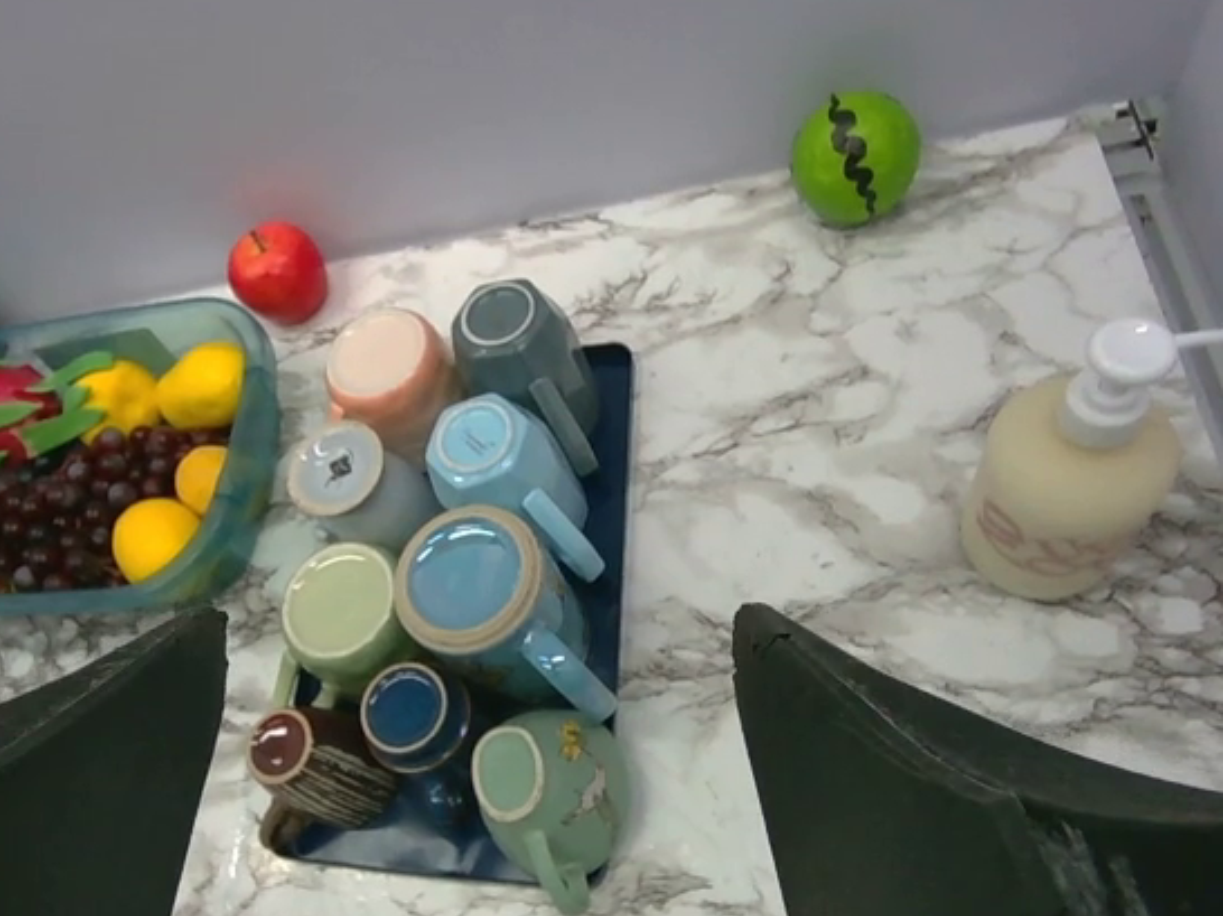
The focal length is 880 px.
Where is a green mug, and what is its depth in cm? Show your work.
Position in the image: (547, 771)
Edges: (493, 730), (612, 848)
Apparent size = √((612 − 493)² + (848 − 730)²) = 168 px
True size ≈ 8.9 cm
Depth = focal length × true size / apparent size = 880 × 8.9 / 168 = 46.6 cm
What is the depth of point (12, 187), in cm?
70.4
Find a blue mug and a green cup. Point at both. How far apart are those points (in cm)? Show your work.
Blue mug: at (493, 453), depth ≈ 49.5 cm
Green cup: at (343, 637), depth ≈ 49.7 cm
Offset across the image ≈ 13.4 cm
Depth offset = 49.7 − 49.5 = 0.2 cm
Straight-line distance = √(offset across the image² + depth offset²) = √(13.4² + 0.2²) = 13.4 cm
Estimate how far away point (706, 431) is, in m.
0.586
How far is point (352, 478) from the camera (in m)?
0.540
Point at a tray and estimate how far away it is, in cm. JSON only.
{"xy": [395, 845], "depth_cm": 52.5}
